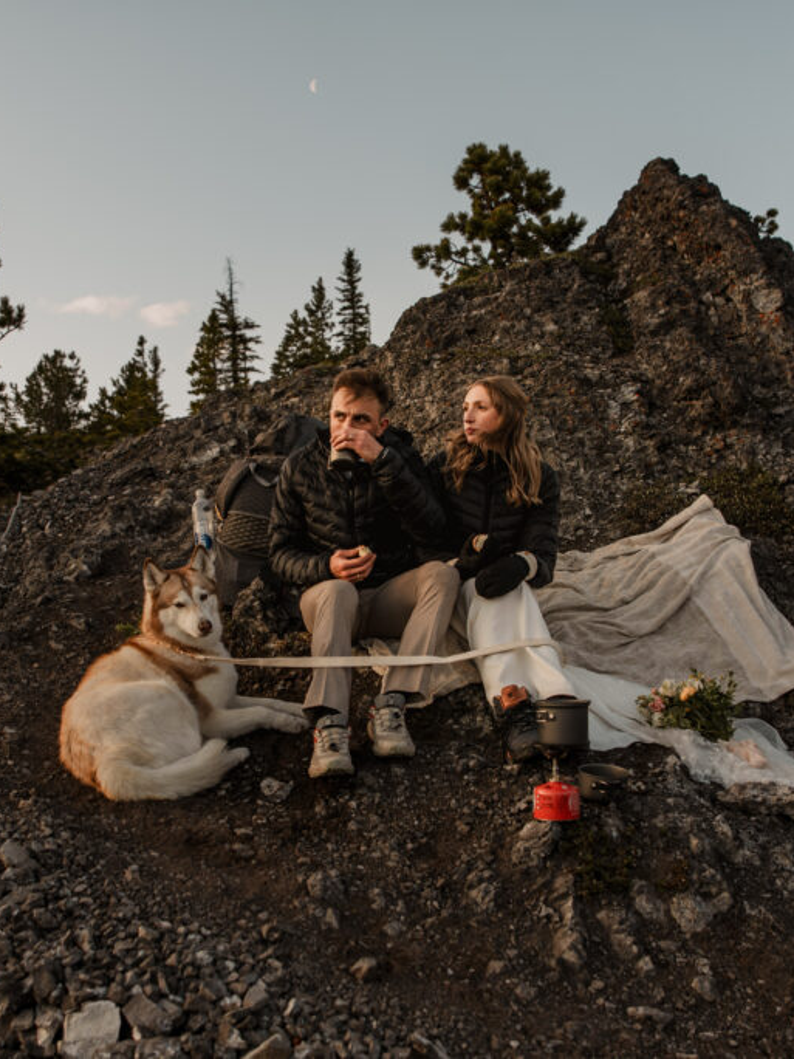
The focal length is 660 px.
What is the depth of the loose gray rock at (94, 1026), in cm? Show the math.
Edge pixels: (62, 1029), (120, 1029)
True size ≈ 25.9 cm
Size in pixels = 120 − 62 = 58 px
Depth = focal length × true size ÷ size in pixels = 660 × 25.9 ÷ 58 = 294.7 cm
